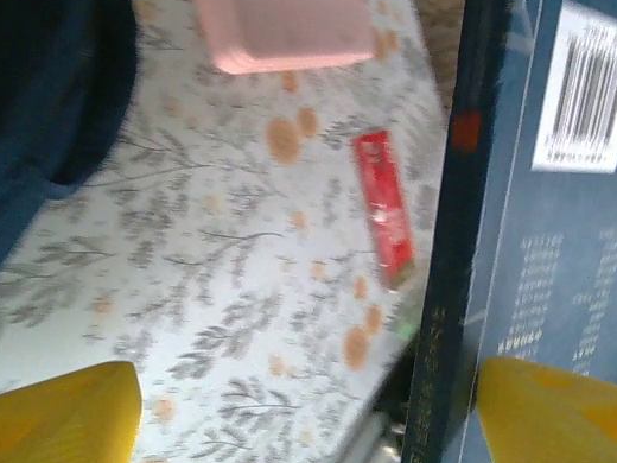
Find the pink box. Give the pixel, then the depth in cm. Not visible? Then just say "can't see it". column 279, row 6, 34.0 cm
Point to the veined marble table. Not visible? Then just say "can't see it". can't see it
